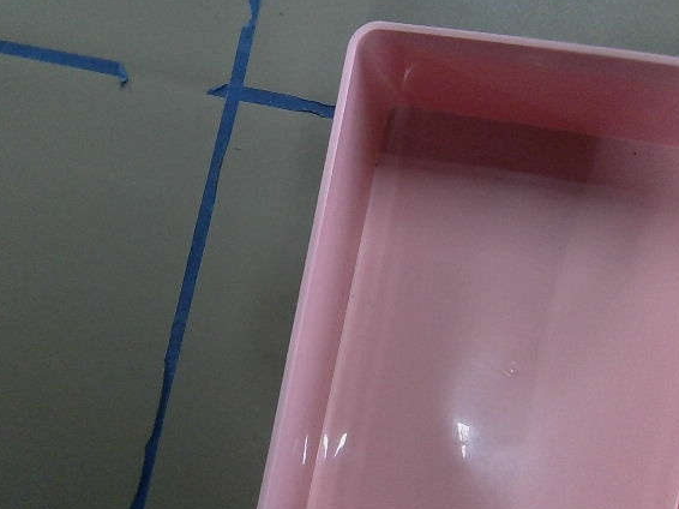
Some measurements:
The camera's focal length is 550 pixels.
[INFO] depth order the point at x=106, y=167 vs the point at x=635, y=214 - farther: The point at x=106, y=167
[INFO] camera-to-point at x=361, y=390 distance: 0.365 meters
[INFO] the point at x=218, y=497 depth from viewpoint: 0.384 meters
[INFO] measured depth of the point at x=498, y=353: 0.350 meters
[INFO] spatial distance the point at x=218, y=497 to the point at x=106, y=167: 0.248 meters
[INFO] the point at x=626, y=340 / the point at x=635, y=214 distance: 0.077 meters
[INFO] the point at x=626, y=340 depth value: 0.337 meters
